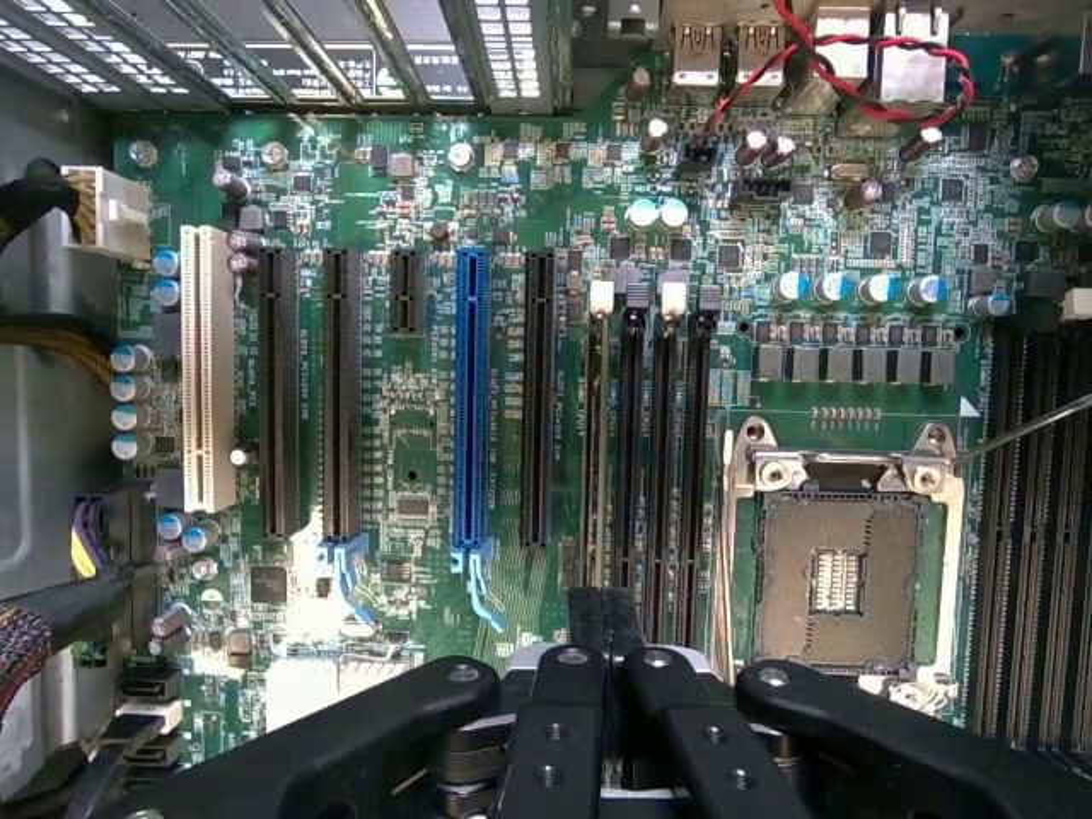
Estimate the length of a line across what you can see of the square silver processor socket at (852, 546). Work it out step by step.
Actual span ~ 6.5 cm
Edges: (752, 543), (958, 551)
Apparent span = sqrt((958 - 752)**2 + (551 - 543)**2) = 206 px
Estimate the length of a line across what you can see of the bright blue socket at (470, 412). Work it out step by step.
Actual span ~ 10.9 cm
Edges: (466, 248), (476, 613)
Apparent span = sqrt((476 - 466)**2 + (613 - 248)**2) = 365 px
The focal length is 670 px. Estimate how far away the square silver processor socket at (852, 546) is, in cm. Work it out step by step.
Depth = focal length * actual span / apparent span = 670 * 6.5 / 206 = 21.1 cm
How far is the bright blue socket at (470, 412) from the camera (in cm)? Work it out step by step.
Depth = focal length * actual span / apparent span = 670 * 10.9 / 365 = 20.0 cm
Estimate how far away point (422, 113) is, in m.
0.206
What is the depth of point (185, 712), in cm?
22.0
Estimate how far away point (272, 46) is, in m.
0.205
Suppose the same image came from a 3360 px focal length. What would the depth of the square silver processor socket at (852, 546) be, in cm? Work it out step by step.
Depth = focal length * actual span / apparent span = 3360 * 6.5 / 206 = 106.0 cm
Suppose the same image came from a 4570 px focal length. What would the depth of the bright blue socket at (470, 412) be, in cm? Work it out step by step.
Depth = focal length * actual span / apparent span = 4570 * 10.9 / 365 = 136.5 cm
